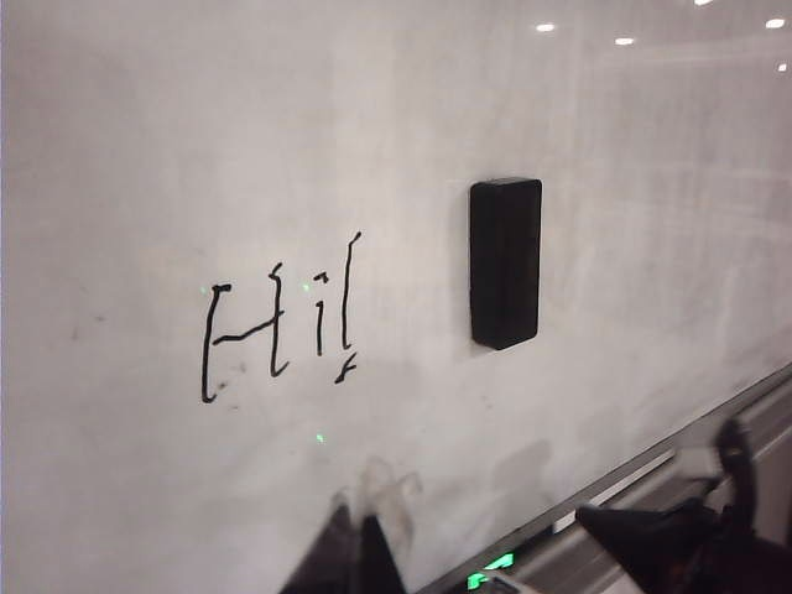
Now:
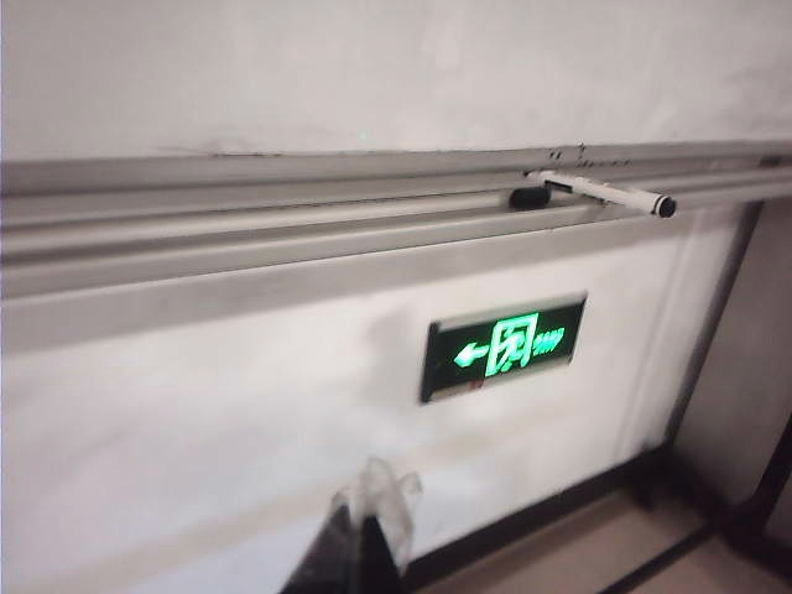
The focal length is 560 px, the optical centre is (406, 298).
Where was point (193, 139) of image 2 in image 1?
out of view
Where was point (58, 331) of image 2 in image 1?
out of view
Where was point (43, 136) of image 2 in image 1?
out of view
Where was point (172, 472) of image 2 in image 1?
out of view
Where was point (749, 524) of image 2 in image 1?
out of view
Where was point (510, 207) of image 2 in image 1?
out of view
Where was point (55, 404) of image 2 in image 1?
out of view
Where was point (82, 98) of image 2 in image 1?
out of view
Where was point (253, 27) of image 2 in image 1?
out of view
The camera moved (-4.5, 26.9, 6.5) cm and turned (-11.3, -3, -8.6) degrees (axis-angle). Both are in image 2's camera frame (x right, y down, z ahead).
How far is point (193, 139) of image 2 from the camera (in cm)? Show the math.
Same point in image 1: out of view, so can't triangulate
Estimated depth ~ 32.9 cm
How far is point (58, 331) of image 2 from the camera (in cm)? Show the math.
Same point in image 1: out of view, so can't triangulate
Estimated depth ~ 45.2 cm
